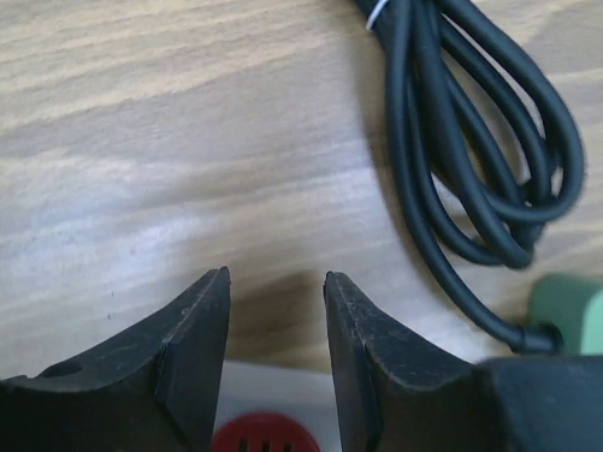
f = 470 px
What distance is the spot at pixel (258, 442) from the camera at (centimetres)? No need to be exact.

It's roughly 13 cm from the lens.

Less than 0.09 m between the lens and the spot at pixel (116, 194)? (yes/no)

No.

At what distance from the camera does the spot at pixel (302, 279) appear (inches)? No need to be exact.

About 6 in.

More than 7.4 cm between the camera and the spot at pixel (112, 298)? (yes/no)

Yes.

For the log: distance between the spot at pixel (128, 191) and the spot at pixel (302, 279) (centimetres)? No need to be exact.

Approximately 7 cm.

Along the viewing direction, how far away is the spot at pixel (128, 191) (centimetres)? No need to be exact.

I'd say 16 cm.

